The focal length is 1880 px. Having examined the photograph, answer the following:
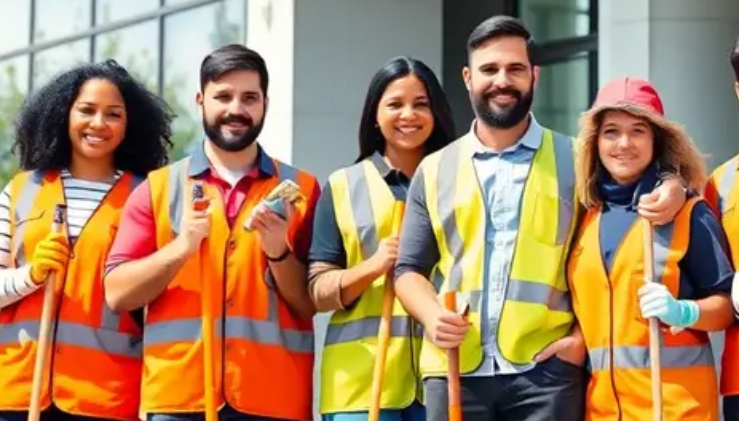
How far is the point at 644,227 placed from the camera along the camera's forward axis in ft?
16.7

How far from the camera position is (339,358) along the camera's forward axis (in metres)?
5.68

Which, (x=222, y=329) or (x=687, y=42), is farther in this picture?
(x=687, y=42)

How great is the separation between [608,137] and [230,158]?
1157 millimetres

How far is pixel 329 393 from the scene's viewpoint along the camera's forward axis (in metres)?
5.68

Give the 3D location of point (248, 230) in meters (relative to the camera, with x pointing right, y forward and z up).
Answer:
(-0.35, 5.53, -0.06)

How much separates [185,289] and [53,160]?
2.04 ft

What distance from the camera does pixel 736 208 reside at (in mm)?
5319

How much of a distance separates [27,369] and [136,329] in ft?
1.08

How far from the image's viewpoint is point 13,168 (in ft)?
60.1

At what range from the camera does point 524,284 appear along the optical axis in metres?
5.22

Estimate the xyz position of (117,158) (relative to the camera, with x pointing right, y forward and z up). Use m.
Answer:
(-0.78, 5.87, 0.16)

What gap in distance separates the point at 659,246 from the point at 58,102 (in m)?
1.88

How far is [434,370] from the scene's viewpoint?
5.33 metres

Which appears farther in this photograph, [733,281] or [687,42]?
[687,42]

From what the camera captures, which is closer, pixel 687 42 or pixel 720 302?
pixel 720 302

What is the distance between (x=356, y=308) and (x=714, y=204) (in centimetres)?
112

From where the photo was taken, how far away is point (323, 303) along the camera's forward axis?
217 inches

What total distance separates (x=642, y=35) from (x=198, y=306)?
657cm

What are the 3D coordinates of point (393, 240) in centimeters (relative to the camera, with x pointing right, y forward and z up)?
(7, 550, -9)

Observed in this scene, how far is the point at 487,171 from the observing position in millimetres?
5352
